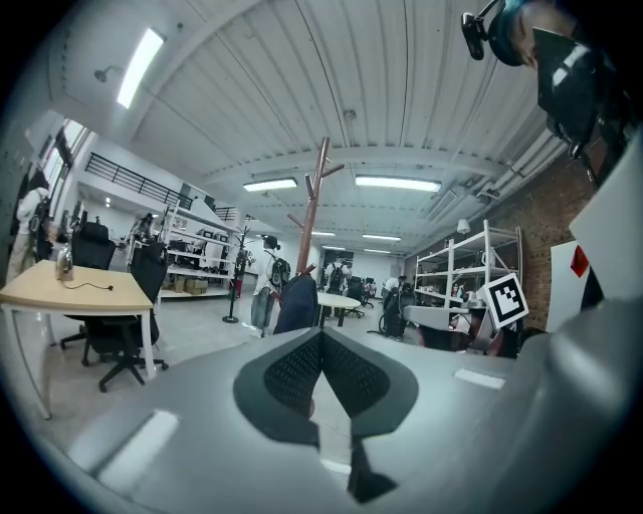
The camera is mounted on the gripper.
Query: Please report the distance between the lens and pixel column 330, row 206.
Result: 388 cm
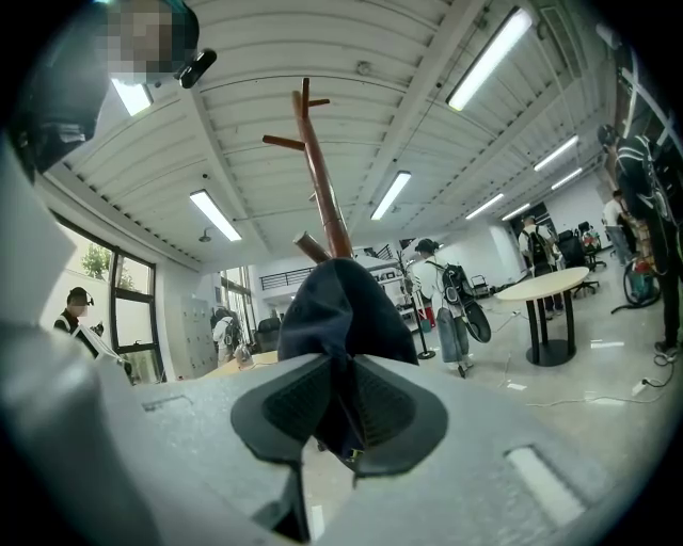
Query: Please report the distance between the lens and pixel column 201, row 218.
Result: 196 cm
